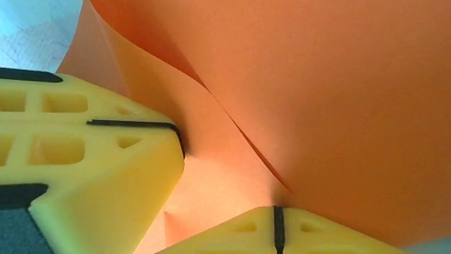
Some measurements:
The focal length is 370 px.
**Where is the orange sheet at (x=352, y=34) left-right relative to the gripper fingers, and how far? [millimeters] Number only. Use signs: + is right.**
+11

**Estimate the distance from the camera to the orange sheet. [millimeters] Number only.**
61

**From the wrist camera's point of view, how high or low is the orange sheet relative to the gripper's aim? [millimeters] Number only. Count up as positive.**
+54

